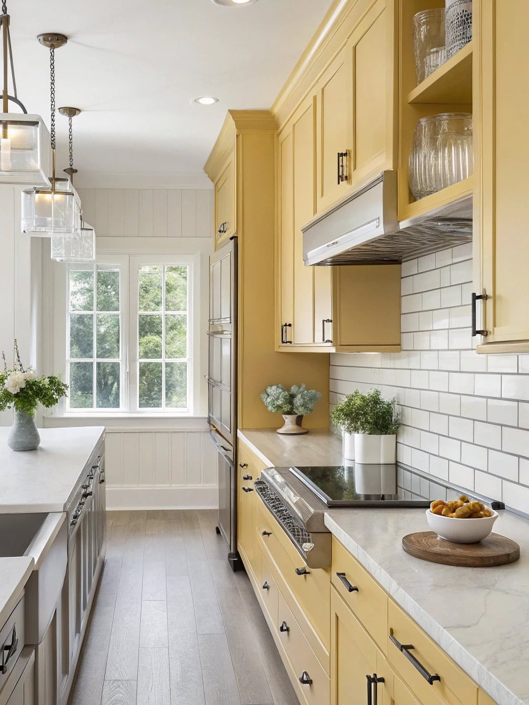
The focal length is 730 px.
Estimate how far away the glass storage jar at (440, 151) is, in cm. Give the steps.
Endpoints: (440, 113), (440, 190)
True size ≈ 21.4 cm
Size in pixels = 190 - 113 = 77 px
Distance = focal length · true size / size in pixels = 730 · 21.4 / 77 = 202.9 cm
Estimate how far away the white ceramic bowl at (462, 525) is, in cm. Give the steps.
Endpoints: (425, 516), (498, 517)
True size ≈ 16.9 cm
Size in pixels = √((498 - 425)² + (517 - 516)²) = 73 px
Distance = focal length · true size / size in pixels = 730 · 16.9 / 73 = 169.0 cm
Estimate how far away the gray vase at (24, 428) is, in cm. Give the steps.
Endpoints: (24, 410), (24, 452)
True size ≈ 20.8 cm
Size in pixels = 452 - 410 = 42 px
Distance = focal length · true size / size in pixels = 730 · 20.8 / 42 = 361.5 cm
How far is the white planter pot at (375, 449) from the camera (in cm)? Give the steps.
Endpoints: (354, 449), (396, 449)
True size ≈ 17.6 cm
Size in pixels = 396 - 354 = 42 px
Distance = focal length · true size / size in pixels = 730 · 17.6 / 42 = 305.9 cm
